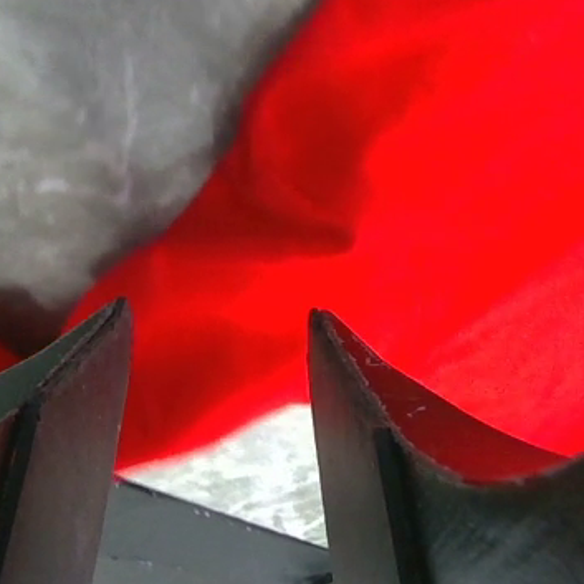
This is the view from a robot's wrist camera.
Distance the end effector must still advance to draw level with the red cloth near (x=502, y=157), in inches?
~2.3 in.
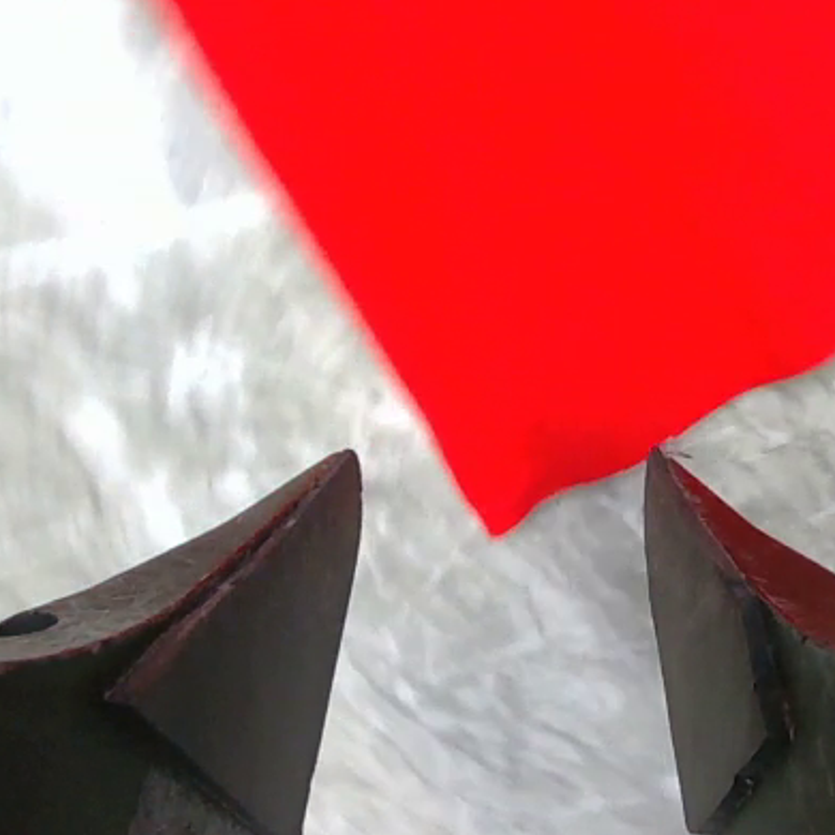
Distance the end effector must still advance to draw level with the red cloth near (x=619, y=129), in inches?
~4.3 in.
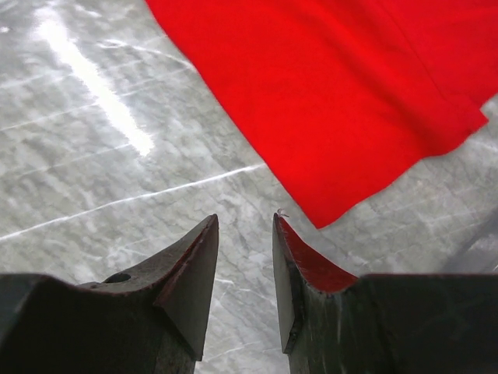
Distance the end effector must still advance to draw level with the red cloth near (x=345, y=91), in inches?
~4.1 in.
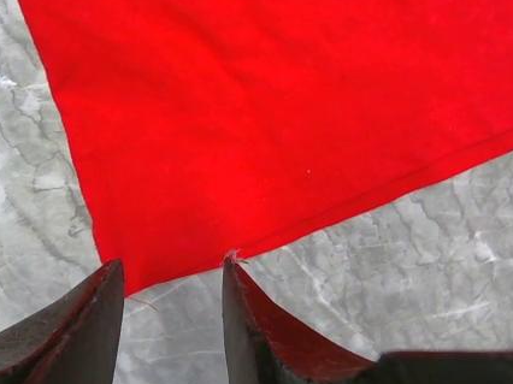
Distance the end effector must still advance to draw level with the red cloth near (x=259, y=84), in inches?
~2.6 in.
